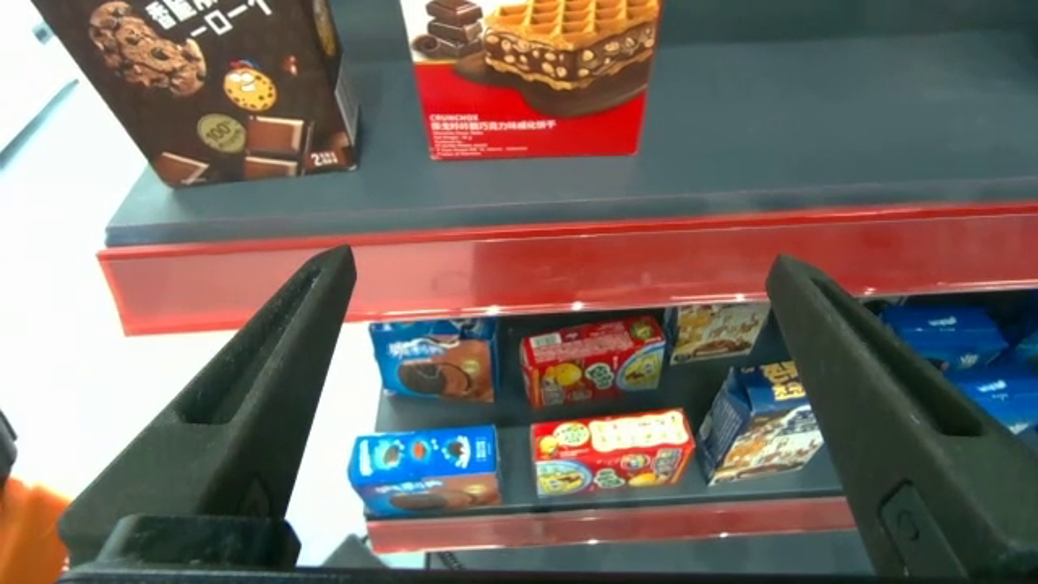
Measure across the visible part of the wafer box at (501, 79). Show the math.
Actual span ≈ 8.8 cm
Edge pixels: (417, 79), (647, 79)
Apparent span = 647 - 417 = 230 px
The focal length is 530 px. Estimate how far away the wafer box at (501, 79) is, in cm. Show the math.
Depth = focal length · actual span / apparent span = 530 · 8.8 / 230 = 20.3 cm
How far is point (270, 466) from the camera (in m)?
0.09
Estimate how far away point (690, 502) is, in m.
0.48
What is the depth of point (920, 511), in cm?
7.7
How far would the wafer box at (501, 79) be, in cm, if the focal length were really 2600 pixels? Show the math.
Depth = focal length · actual span / apparent span = 2600 · 8.8 / 230 = 99.5 cm
